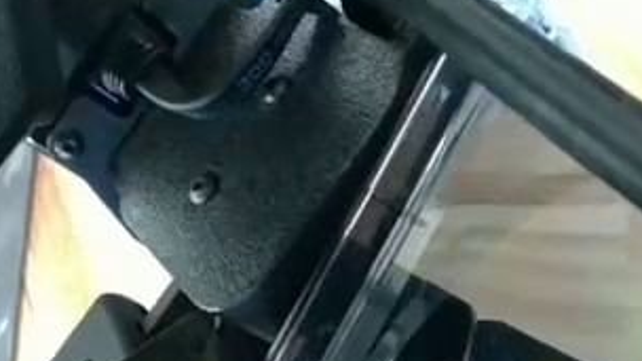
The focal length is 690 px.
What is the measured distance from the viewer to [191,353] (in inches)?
3.43

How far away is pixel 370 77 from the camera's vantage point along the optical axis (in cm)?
10.1

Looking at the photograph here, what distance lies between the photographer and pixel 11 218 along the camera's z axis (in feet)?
0.92

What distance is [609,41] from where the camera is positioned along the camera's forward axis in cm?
18.6

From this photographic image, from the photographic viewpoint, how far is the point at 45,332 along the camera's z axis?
0.25 meters

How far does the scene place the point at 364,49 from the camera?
102 millimetres

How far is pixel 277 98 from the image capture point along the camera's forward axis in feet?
0.34

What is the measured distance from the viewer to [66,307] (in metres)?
0.25
